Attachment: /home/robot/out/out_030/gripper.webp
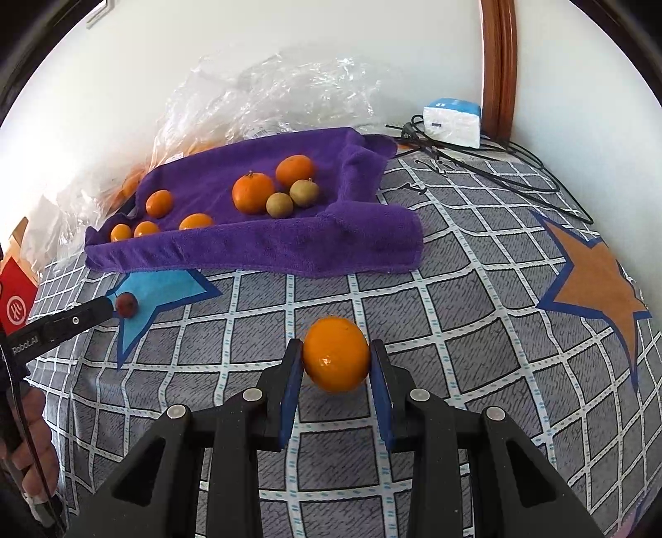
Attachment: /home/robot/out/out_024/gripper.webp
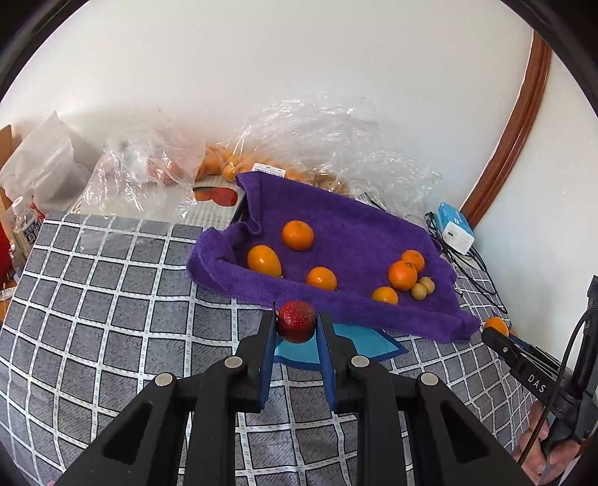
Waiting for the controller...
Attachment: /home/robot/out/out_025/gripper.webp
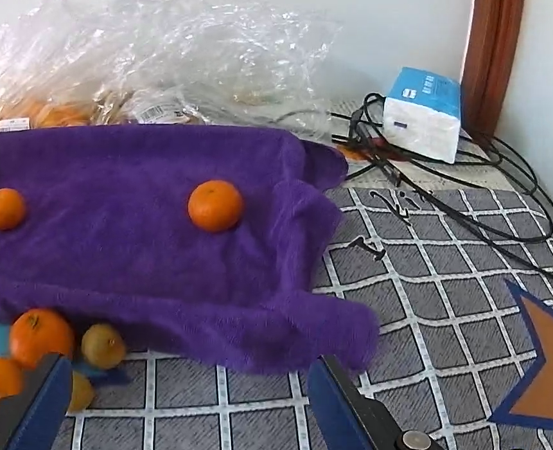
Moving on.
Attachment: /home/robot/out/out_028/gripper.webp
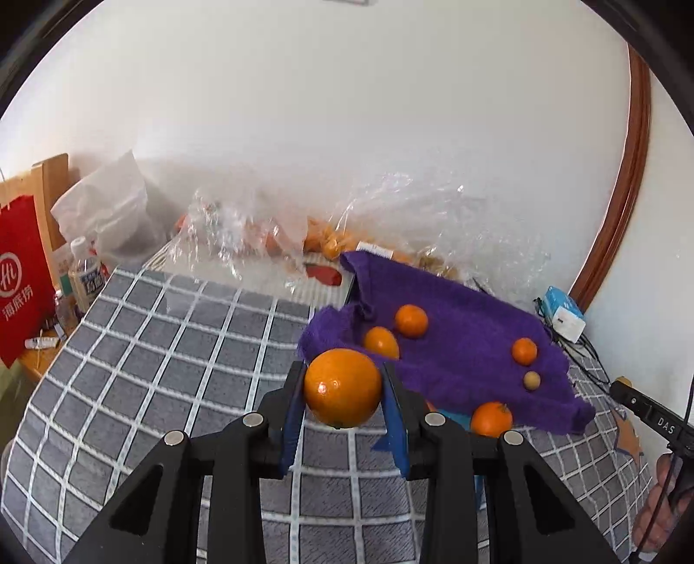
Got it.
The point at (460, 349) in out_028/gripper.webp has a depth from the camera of 310 millimeters.
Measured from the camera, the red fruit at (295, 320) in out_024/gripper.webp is 108 millimeters away.
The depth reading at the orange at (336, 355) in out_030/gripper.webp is 101 millimeters.
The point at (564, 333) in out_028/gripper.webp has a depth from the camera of 432 millimeters.
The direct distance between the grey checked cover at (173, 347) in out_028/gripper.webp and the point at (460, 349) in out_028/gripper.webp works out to 322 millimeters.
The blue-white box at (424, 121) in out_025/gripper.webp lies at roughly 402 millimeters from the camera.
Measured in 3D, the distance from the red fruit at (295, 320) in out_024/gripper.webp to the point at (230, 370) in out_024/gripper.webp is 46 millimeters.
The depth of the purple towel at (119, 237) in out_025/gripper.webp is 290 millimeters.
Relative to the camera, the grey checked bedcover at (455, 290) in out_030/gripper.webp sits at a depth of 149 millimeters.
